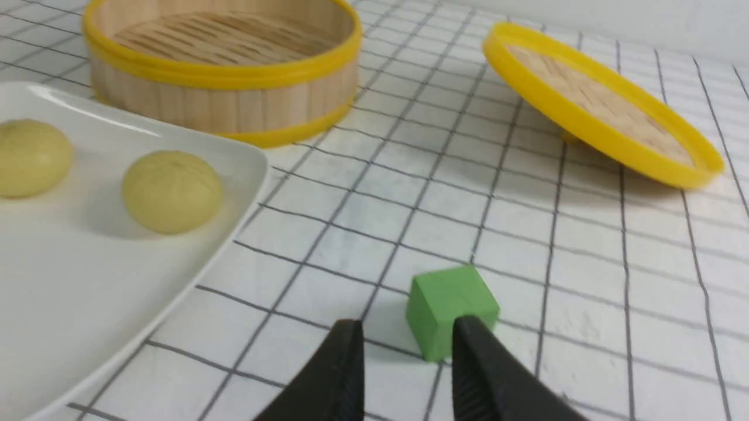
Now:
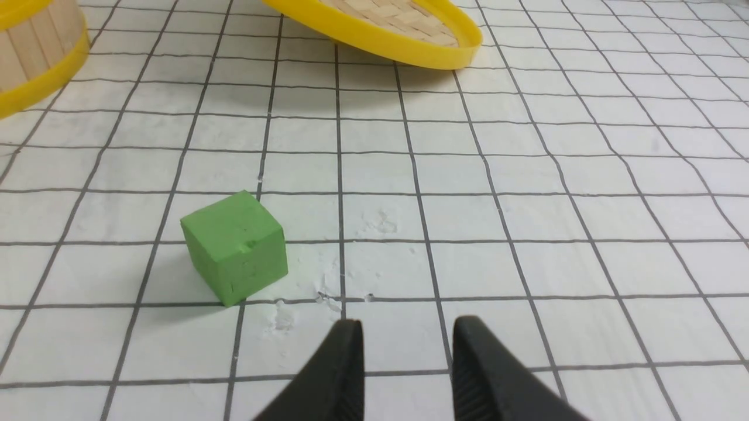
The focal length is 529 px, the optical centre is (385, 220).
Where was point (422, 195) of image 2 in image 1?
[631, 310]
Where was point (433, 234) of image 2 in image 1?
[637, 352]
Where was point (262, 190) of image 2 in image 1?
[474, 263]
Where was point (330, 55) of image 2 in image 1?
[558, 151]
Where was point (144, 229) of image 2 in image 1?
[370, 270]
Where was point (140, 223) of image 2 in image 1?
[367, 264]
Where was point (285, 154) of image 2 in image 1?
[500, 234]
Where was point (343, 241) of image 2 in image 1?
[543, 332]
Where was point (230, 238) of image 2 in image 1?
[451, 303]
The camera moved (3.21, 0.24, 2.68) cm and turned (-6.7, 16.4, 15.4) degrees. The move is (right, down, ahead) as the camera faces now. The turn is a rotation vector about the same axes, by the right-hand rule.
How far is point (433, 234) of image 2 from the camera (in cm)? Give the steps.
In image 1: (637, 352)
Lens distortion: small
Corrected for the turn = (637, 352) rotated by (6.7, -16.4, -15.4) degrees = (483, 235)
Disparity in x = 483 − 433 = 50 px
Pixels from centre = 483 − 385 = 98 px
Depth = (focal length × move right − pixels from centre × move ahead) / disparity = (529 × 3.21 − 98 × 2.68) / 50 = (1698.09 − 262.64) / 50 = 1435.45 / 50 = 28.7 cm
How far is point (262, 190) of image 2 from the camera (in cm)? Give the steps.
In image 1: (474, 263)
Lens distortion: small
Corrected for the turn = (474, 263) rotated by (6.7, -16.4, -15.4) degrees = (323, 197)
Disparity in x = 323 − 262 = 61 px
Pixels from centre = 323 − 385 = -62 px
Depth = (focal length × move right − pixels from centre × move ahead) / disparity = (529 × 3.21 − (-62) × 2.68) / 61 = (1698.09 − (-166.16)) / 61 = 1864.25 / 61 = 30.6 cm
